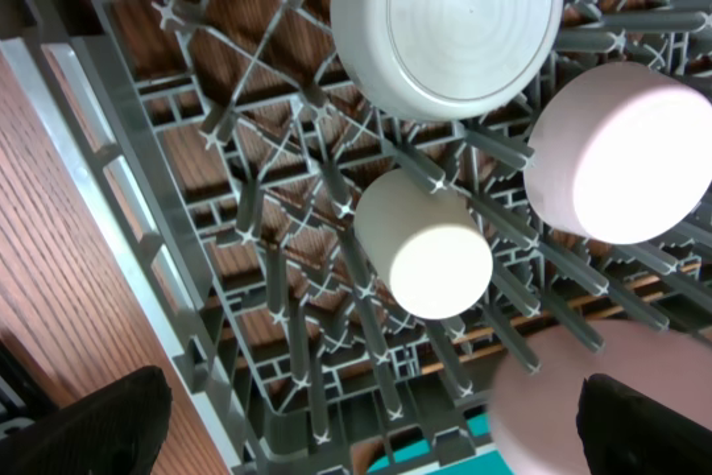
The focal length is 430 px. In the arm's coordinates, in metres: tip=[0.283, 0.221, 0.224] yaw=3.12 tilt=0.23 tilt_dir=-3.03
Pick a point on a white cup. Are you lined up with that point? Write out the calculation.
White cup: pixel (422, 242)
Where the gripper would land: (302, 159)
Error right in the image ≈ 0.052 m
Error up in the image ≈ -0.021 m
Image right, in the arm's axes = (cos(yaw), sin(yaw)) = (cos(3.12), sin(3.12)) = (-1.000, 0.022)
Image up, in the arm's axes = (-sin(yaw), cos(yaw)) = (-0.022, -1.000)
Move = error right × image right + error up × image up = 0.052 × (-1.000, 0.022) + (-0.021) × (-0.022, -1.000) = (-0.052, 0.022) m
Goal = tip + move = (0.283, 0.221) + (-0.052, 0.022) = (0.231, 0.243) m
Distance to move = √((-0.052)² + 0.022²) = 0.056 m
Lined up (within 0.02 m)? 0.056 ≥ 0.02, so no
